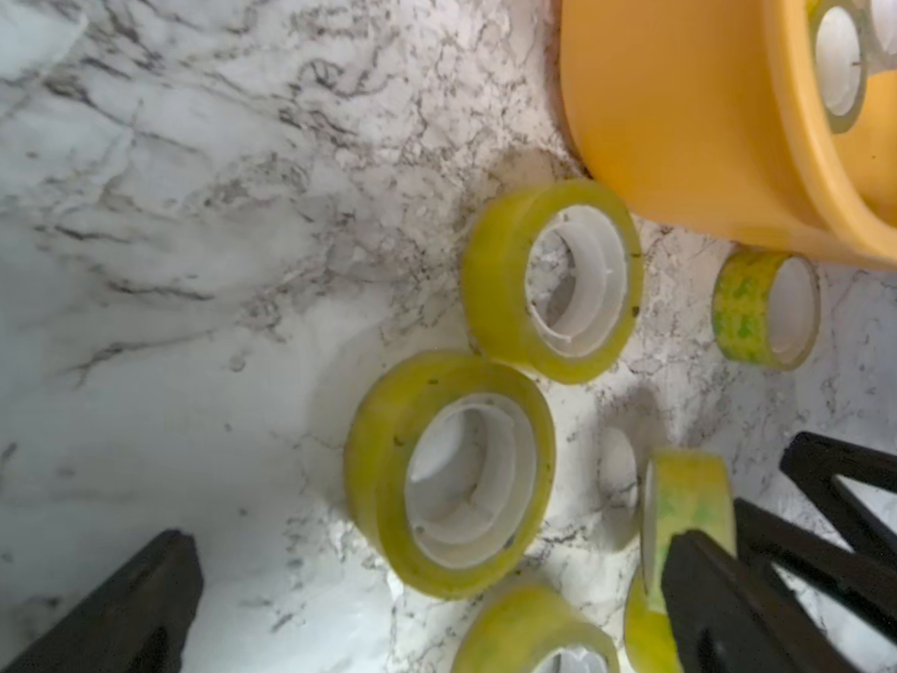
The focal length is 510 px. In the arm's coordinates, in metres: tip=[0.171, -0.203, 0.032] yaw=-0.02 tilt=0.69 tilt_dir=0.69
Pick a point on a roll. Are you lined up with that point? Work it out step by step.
Roll: pixel (449, 442)
Spot straight below the gripper: (402, 535)
Gap right in the image ≈ 0.022 m
Gap up in the image ≈ 0.009 m
Image right, in the arm's axes = (cos(yaw), sin(yaw)) = (cos(-0.02), sin(-0.02)) = (1.000, -0.020)
Image up, in the arm's axes = (-sin(yaw), cos(yaw)) = (0.020, 1.000)
Move = gap right * image right + gap up * image up = 0.022 * (1.000, -0.020) + 0.009 * (0.020, 1.000) = (0.022, 0.009) m
Target = tip + move = (0.171, -0.203) + (0.022, 0.009) = (0.193, -0.194) m
Distance to move = sqrt(0.022^2 + 0.009^2) = 0.024 m
Lined up (within 0.02 m)? 0.024 >= 0.02, so no
